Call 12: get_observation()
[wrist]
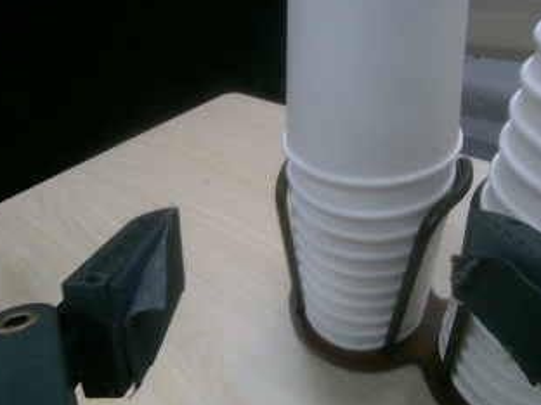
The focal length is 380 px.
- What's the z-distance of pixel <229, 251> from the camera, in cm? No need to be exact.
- approx. 35 cm
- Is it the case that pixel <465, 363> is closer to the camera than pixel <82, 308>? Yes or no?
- no
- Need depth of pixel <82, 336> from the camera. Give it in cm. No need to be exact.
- approx. 7 cm
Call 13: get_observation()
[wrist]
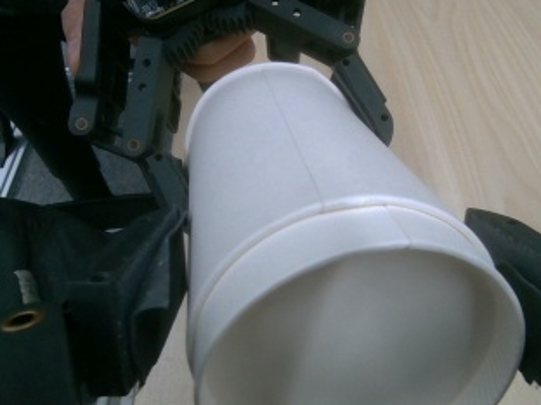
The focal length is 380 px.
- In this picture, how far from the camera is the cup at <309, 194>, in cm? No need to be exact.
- approx. 7 cm
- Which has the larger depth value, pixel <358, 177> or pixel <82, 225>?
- pixel <82, 225>
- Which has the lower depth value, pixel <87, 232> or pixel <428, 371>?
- pixel <428, 371>
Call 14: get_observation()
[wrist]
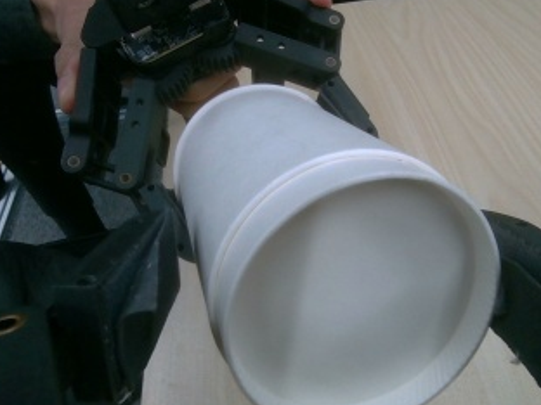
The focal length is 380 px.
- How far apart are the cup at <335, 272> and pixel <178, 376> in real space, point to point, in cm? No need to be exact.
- approx. 19 cm
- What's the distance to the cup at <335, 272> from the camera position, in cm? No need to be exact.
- approx. 7 cm
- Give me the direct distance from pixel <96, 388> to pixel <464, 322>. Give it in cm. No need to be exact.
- approx. 7 cm
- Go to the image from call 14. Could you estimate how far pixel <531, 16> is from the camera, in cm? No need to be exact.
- approx. 36 cm
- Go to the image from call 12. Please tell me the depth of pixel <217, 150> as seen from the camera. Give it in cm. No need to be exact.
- approx. 49 cm
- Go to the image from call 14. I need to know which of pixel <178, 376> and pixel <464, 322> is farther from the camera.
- pixel <178, 376>
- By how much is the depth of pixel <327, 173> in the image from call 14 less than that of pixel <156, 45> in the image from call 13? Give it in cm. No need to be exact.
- 11 cm
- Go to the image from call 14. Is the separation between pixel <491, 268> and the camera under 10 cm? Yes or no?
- yes
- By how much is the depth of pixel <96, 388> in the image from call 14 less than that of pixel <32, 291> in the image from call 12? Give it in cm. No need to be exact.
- 28 cm
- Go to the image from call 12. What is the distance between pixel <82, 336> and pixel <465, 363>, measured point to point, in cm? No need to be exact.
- approx. 20 cm
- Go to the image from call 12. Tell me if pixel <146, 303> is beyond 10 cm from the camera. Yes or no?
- no
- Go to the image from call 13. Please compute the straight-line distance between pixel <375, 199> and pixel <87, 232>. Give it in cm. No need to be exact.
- approx. 37 cm
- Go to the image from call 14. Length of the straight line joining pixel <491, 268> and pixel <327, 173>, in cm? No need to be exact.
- approx. 4 cm
